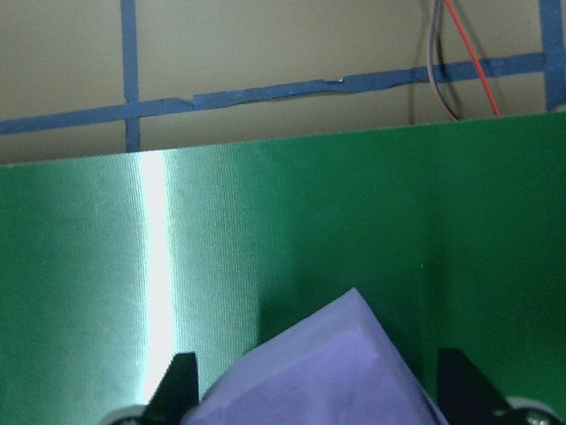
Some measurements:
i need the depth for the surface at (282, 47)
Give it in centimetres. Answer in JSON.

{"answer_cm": 24}

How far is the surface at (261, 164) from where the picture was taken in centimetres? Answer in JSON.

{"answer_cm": 17}

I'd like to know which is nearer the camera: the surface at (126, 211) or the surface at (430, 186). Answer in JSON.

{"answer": "surface at (430, 186)"}

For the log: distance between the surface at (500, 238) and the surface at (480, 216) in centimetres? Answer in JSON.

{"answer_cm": 1}

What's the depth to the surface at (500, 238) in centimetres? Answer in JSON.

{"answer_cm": 15}

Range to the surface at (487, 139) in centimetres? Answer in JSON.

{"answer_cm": 15}

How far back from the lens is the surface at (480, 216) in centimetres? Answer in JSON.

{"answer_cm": 15}

